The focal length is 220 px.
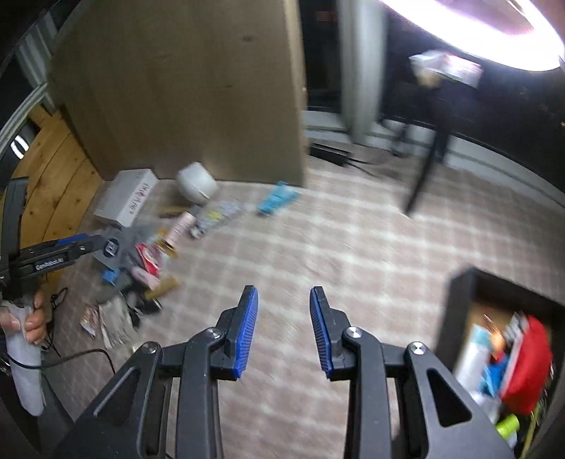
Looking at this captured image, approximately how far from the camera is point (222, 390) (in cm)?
19.4

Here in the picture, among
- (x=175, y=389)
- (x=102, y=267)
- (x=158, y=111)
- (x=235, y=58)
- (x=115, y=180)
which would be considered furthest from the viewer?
(x=115, y=180)

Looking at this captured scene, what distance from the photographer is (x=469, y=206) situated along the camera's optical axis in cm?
23.8

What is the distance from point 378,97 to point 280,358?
1.191ft

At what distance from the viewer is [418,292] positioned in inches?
8.17

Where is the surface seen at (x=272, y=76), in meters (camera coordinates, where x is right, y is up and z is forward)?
(-0.011, 0.164, 0.182)

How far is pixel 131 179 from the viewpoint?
0.329 meters

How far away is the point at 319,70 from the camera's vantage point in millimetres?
269

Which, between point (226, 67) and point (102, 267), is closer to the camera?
point (226, 67)

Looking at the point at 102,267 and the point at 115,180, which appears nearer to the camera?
the point at 102,267

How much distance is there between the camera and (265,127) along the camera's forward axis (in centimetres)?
23.7

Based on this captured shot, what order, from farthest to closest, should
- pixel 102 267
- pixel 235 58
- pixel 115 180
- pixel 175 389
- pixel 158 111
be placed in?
1. pixel 115 180
2. pixel 102 267
3. pixel 158 111
4. pixel 175 389
5. pixel 235 58

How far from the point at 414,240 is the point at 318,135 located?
0.227 metres

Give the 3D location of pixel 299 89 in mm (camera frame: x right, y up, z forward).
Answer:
(17, 152, 191)

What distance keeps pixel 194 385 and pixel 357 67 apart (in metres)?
0.324

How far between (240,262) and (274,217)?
7.2 cm

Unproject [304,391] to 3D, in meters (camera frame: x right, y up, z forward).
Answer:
(0.023, -0.163, 0.183)

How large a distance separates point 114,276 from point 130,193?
14.5 centimetres

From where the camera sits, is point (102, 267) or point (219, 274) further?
point (102, 267)

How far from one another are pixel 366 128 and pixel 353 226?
16.9 cm

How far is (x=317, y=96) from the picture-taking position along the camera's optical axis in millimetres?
313

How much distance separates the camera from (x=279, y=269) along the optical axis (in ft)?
0.818

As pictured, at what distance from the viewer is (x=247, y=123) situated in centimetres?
23.6
